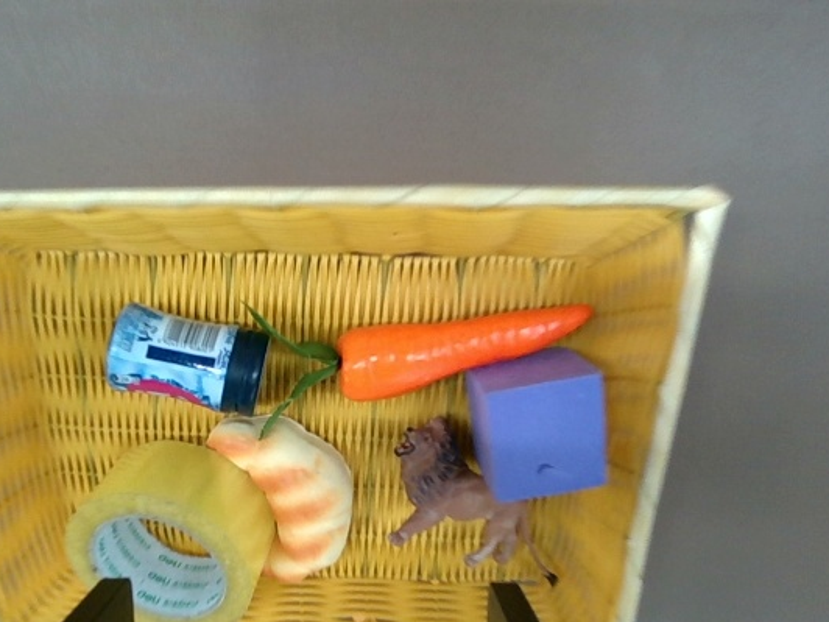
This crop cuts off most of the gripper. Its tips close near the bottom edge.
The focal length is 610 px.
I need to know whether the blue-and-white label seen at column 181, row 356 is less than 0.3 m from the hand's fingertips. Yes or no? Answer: yes
